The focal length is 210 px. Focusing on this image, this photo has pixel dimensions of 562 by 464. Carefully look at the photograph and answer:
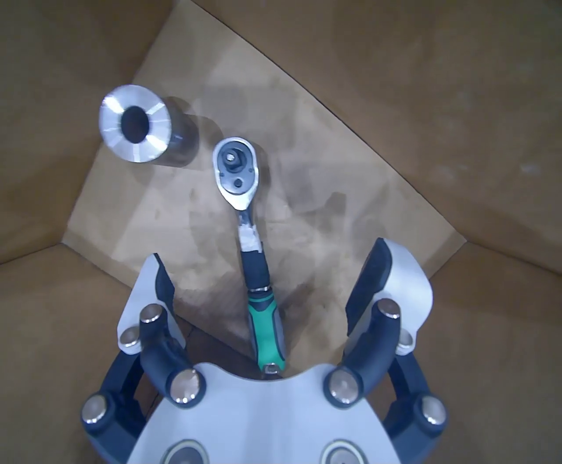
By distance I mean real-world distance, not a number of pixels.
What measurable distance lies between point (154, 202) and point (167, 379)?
0.525ft

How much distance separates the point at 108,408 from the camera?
0.070 metres

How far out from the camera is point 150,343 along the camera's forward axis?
7.8 cm

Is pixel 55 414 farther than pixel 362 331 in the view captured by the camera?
Yes

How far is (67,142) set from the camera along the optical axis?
0.523 feet

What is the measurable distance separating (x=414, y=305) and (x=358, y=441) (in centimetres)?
5.0

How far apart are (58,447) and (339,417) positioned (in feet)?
0.502

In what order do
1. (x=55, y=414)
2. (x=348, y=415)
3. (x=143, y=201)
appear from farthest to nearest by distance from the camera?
(x=143, y=201) > (x=55, y=414) > (x=348, y=415)

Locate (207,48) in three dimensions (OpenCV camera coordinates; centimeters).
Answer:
(-4.9, -14.6, 16.1)

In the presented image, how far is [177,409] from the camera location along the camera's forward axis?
0.221 feet

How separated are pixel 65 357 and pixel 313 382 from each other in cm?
17.0

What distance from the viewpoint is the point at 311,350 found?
224 millimetres

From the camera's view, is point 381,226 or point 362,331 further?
point 381,226

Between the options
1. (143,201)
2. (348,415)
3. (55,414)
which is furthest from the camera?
(143,201)

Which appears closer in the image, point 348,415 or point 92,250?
point 348,415

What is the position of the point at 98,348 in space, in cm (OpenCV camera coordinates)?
(-12.6, 8.4, 15.6)

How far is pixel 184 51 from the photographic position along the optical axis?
0.162 meters

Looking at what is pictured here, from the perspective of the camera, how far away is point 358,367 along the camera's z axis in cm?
7.1

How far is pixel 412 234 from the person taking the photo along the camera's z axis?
194 mm

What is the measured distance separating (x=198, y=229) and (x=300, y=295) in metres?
0.116

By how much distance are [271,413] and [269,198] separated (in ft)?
0.494

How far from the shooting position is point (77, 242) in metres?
0.200

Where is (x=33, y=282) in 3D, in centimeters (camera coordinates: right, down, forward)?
(-18.5, 3.7, 16.2)
